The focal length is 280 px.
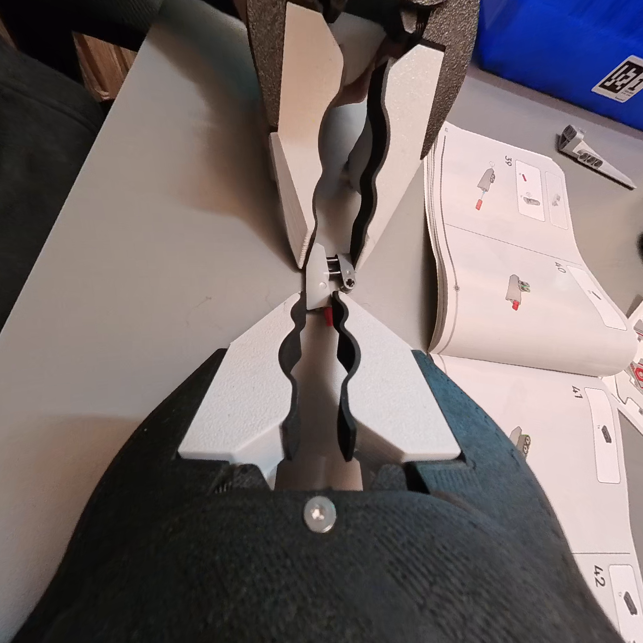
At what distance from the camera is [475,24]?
0.383 feet

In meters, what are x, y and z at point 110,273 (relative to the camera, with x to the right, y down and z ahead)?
(-0.105, -0.024, 0.135)

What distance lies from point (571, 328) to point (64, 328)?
270 mm

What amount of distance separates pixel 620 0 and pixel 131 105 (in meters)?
0.351

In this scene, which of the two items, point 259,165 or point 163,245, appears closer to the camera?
point 163,245

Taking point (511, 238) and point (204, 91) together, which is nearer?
point (204, 91)

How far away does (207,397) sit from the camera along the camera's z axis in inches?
3.01

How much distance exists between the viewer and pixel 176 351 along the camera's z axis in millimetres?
133

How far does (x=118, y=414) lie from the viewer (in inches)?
4.74

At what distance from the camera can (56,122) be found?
156mm

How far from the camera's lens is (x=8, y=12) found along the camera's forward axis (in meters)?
0.229

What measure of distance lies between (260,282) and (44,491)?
0.406 ft

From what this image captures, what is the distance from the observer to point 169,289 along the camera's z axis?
0.459 ft

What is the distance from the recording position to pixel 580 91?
10.50 inches

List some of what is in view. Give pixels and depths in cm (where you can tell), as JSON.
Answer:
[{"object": "blue bin", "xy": [561, 35], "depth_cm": 22.8}, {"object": "panel", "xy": [317, 275], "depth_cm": 15.5}, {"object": "sticker sheet", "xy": [636, 365]}, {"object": "red axle", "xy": [328, 317]}]

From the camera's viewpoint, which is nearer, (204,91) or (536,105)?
(204,91)

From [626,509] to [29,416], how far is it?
31.1 centimetres

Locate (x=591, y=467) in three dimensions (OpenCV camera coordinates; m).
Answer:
(0.158, 0.086, 0.166)
